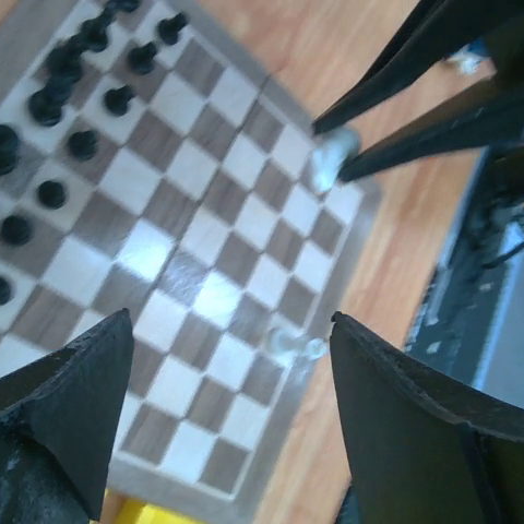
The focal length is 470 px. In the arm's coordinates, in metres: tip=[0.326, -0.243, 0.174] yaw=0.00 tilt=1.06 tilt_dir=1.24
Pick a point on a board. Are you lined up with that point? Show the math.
Board: pixel (193, 237)
Going straight down, the gripper lands at: (110, 312)
Offset right in the picture ≈ 0.052 m
Offset up in the picture ≈ 0.047 m
Picture right, in the arm's axes = (cos(yaw), sin(yaw)) = (cos(0.00), sin(0.00)) = (1.000, 0.000)
Picture up, in the arm's axes = (-sin(yaw), cos(yaw)) = (0.000, 1.000)
Move = offset right × picture right + offset up × picture up = 0.052 × (1.000, 0.000) + 0.047 × (0.000, 1.000) = (0.052, 0.047) m
New position = tip + move = (0.326, -0.243) + (0.052, 0.047) = (0.378, -0.196) m
Distance to move = √(0.052² + 0.047²) = 0.070 m
Lined up (within 0.02 m)? 0.070 ≥ 0.02, so no
